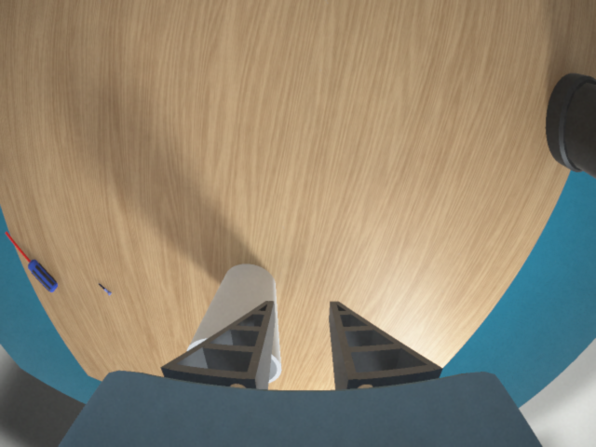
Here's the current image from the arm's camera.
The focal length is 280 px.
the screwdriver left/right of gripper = left
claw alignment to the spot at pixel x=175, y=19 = 8 centimetres to the left / 17 centimetres up
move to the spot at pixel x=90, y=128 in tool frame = 17 centimetres to the left / 10 centimetres up / 7 centimetres forward
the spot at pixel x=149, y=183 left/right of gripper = left
